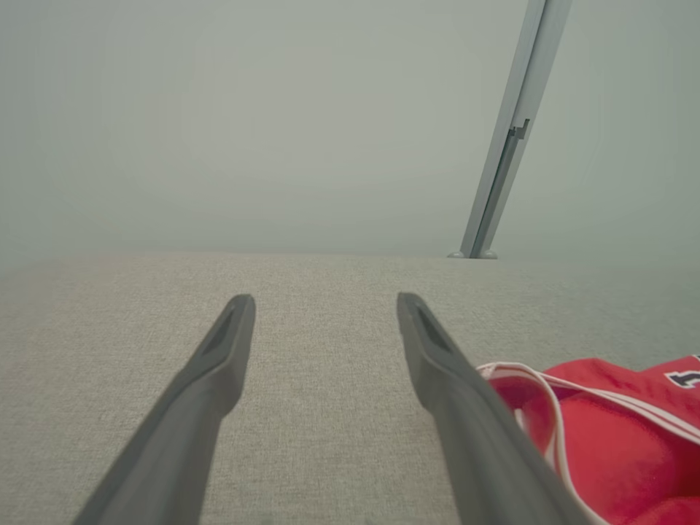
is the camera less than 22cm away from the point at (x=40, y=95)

no

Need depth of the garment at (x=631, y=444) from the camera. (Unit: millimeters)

Around 164mm.

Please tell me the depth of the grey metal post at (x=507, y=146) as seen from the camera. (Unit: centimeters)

About 67.9cm.

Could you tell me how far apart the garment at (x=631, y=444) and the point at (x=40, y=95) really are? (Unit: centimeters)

roughly 77.1cm

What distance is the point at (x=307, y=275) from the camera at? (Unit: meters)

The camera is 0.357m from the point at (x=307, y=275).

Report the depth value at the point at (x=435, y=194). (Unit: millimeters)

Somewhere near 689mm.

